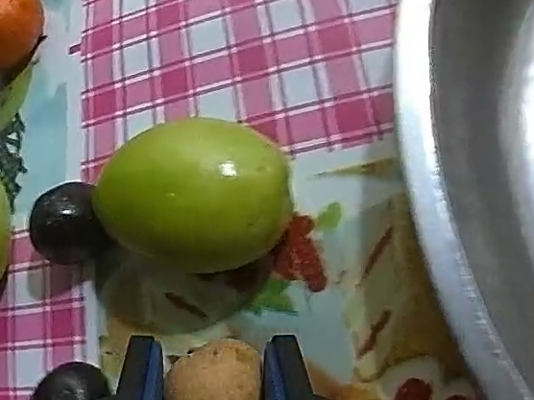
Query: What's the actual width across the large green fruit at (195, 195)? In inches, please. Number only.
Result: 1.9
